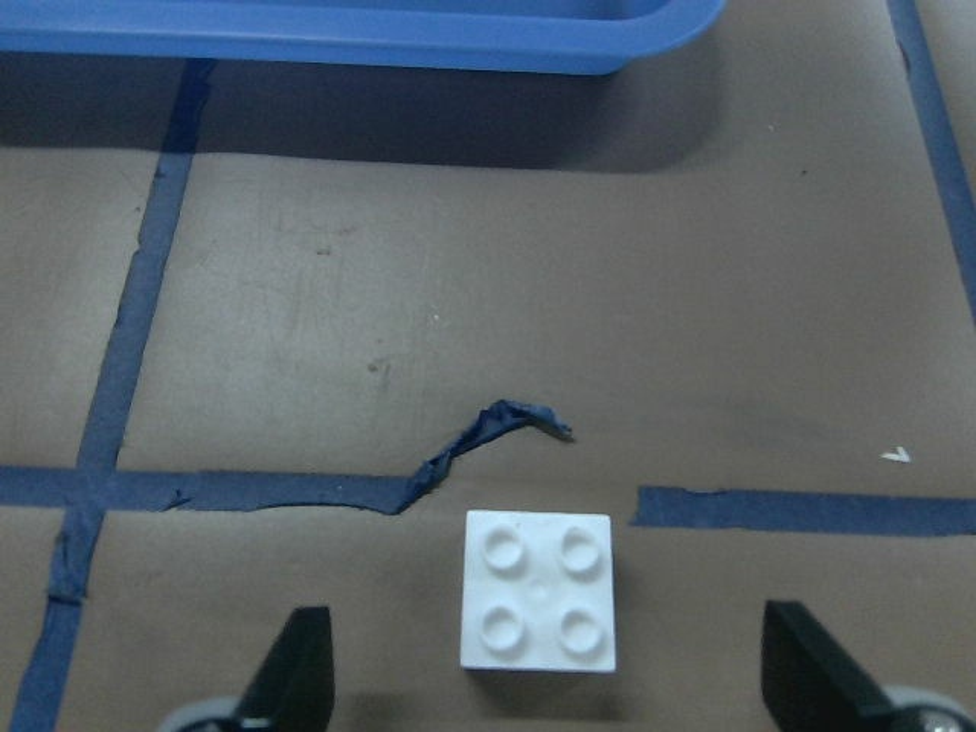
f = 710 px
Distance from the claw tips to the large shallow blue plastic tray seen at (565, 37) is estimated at 151 mm.
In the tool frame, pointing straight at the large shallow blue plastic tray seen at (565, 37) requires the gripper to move up.
